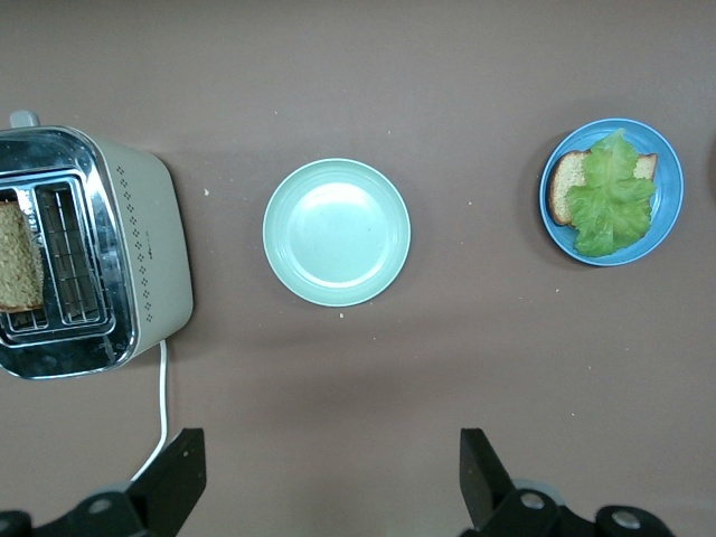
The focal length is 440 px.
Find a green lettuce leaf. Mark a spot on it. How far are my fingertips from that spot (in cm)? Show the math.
Where the fingertips would meet: at (334, 437), depth ≈ 16.4 cm
Green lettuce leaf: at (610, 207), depth ≈ 57.8 cm
Forward = object depth - fingertip depth = 57.8 - 16.4 = 41.4 cm
Right of the fingertips ≈ 34.4 cm
Down from the fingertips ≈ -15.1 cm
Straight-line distance = √(forward² + right² + down²) = √(41.4² + 34.4² + (-15.1)²) = 55.9 cm
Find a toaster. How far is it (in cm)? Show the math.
Location: (95, 198)
Edges: (96, 138), (96, 371)
Apparent span = 371 - 138 = 233 px
True span ≈ 23.7 cm
Distance = focal length · true span / apparent span = 440 · 23.7 / 233 = 44.8 cm
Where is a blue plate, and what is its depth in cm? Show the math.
Location: (644, 139)
Edges: (611, 119), (611, 265)
Apparent span = 265 - 119 = 146 px
True span ≈ 20.1 cm
Distance = focal length · true span / apparent span = 440 · 20.1 / 146 = 60.6 cm
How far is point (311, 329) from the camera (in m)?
0.628
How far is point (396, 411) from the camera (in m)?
0.646
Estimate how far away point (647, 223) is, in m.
0.588
